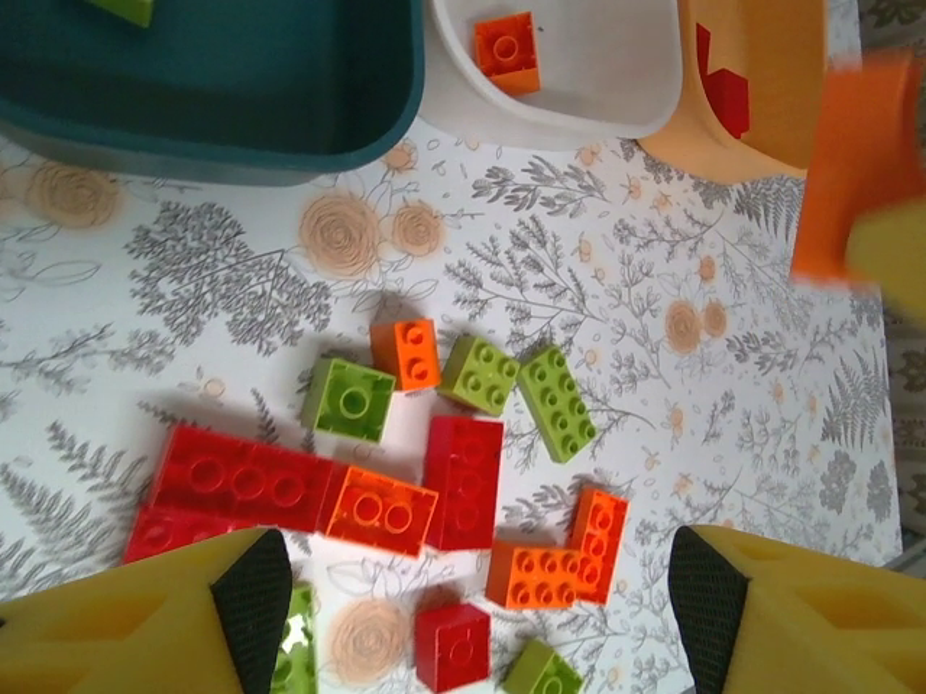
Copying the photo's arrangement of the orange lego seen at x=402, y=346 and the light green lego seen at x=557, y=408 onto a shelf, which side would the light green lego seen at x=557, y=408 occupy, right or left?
Right
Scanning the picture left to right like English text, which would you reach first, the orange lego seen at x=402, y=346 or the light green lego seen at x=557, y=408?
The orange lego
